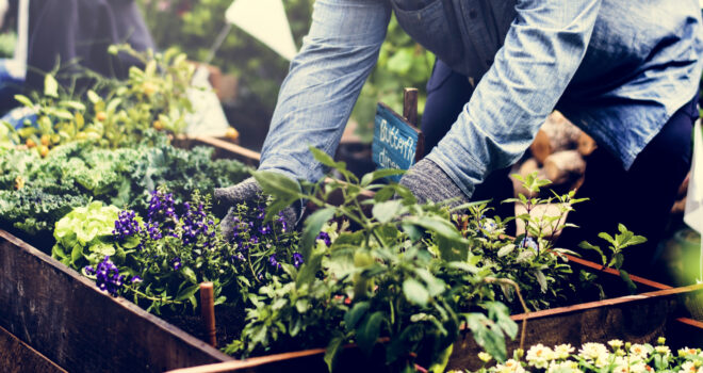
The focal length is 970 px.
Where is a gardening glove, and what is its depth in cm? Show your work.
Position in the image: (243, 197)
Opposite edges: (215, 198), (299, 213)
Size in pixels = √((299 - 215)² + (213 - 198)²) = 85 px
Actual size ≈ 19.0 cm
Depth = focal length · actual size / size in pixels = 970 · 19.0 / 85 = 216.8 cm
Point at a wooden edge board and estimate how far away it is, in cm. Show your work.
Position in the image: (617, 273)
Opposite edges: (565, 255), (672, 288)
Size in pixels = √((672 - 565)² + (288 - 255)²) = 112 px
Actual size ≈ 24.8 cm
Depth = focal length · actual size / size in pixels = 970 · 24.8 / 112 = 214.8 cm
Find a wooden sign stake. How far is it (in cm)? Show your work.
Position in the image: (208, 311)
Opposite edges: (205, 282), (213, 346)
Size in pixels = √((213 - 205)² + (346 - 282)²) = 64 px
Actual size ≈ 11.9 cm
Depth = focal length · actual size / size in pixels = 970 · 11.9 / 64 = 180.4 cm
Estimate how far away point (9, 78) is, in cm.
360.7
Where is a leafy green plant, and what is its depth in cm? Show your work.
Position in the image: (112, 107)
Opposite edges: (7, 134), (189, 83)
Size in pixels = √((189 - 7)² + (134 - 83)²) = 189 px
Actual size ≈ 60.8 cm
Depth = focal length · actual size / size in pixels = 970 · 60.8 / 189 = 312.0 cm
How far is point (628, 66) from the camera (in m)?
2.205
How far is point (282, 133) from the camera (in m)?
2.247
